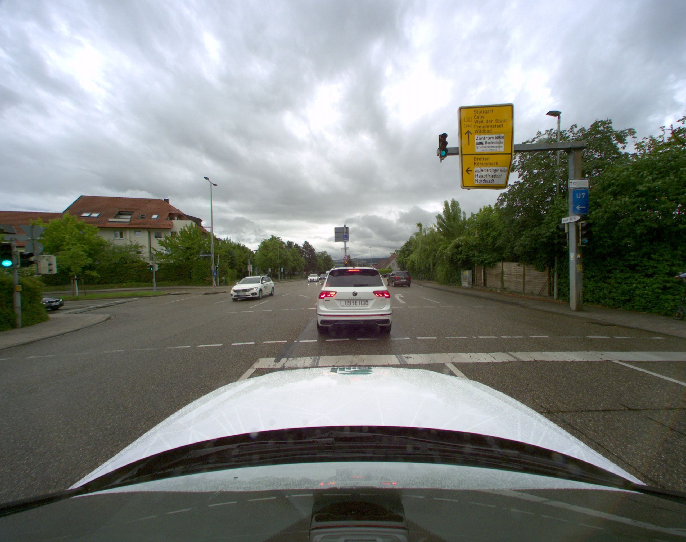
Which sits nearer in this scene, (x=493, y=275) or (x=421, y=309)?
(x=421, y=309)

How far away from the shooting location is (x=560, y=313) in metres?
9.39

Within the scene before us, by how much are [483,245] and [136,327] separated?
20074 mm

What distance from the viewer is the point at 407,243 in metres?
48.3

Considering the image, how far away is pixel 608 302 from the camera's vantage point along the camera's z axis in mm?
9767

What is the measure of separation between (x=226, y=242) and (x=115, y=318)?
1880 inches

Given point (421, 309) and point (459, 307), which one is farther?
point (459, 307)

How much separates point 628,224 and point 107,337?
16531 mm

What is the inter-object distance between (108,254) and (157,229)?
7288mm

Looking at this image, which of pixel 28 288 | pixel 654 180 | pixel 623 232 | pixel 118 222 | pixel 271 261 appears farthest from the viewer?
pixel 271 261

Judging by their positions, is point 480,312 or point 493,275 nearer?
point 480,312

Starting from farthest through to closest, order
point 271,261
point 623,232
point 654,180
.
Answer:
point 271,261 > point 623,232 > point 654,180

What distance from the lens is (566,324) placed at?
7.43 metres

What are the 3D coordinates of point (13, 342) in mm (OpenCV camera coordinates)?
(-8934, 1920, 6861)

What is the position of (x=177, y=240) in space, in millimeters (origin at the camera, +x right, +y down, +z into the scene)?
(-23312, -3899, 35223)

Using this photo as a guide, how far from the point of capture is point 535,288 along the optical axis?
13971 millimetres

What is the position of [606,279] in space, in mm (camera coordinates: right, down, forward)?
(9979, 364, 9887)

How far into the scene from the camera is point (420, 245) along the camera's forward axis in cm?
3319

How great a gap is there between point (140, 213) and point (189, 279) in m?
17.1

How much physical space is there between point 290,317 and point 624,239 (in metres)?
11.3

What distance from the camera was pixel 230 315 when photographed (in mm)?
9959

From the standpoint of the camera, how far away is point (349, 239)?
35717 mm

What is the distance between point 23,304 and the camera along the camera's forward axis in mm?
9339
